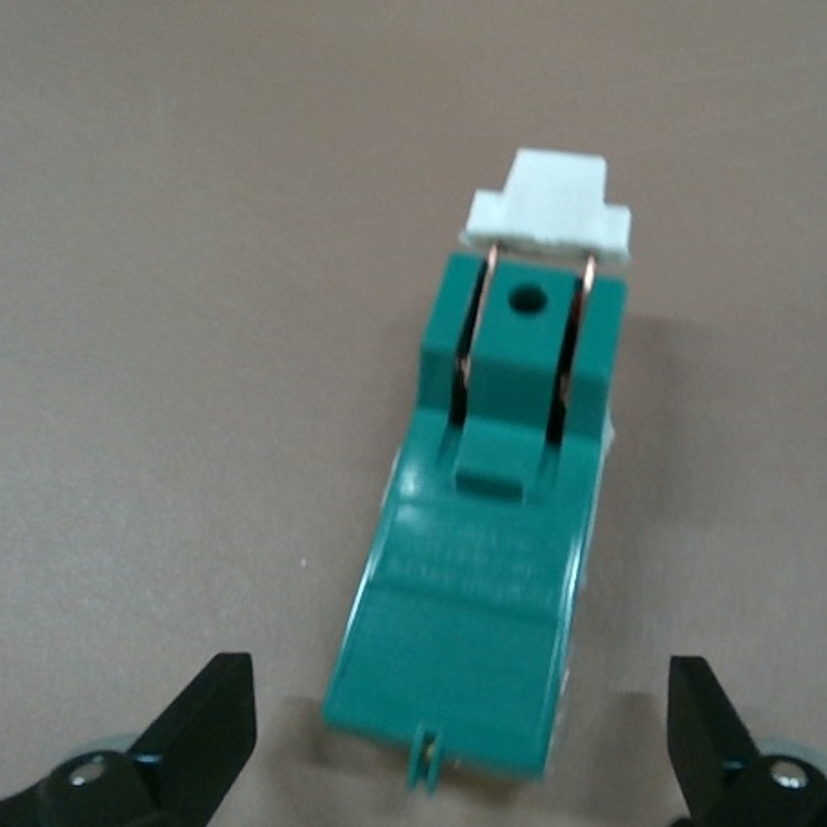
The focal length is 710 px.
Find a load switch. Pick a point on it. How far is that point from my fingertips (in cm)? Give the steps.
Where the fingertips would meet: at (461, 695), depth ≈ 16.4 cm
Load switch: at (489, 513), depth ≈ 14.7 cm
Ahead = object depth − fingertip depth = 14.7 − 16.4 = -1.7 cm
Right of the fingertips ≈ 0.7 cm
Down from the fingertips ≈ -4.5 cm
Distance = √(ahead² + right² + down²) = √((-1.7)² + 0.7² + (-4.5)²) = 4.9 cm
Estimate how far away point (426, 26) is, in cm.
27.8
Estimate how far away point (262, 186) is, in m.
0.236
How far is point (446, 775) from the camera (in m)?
0.151
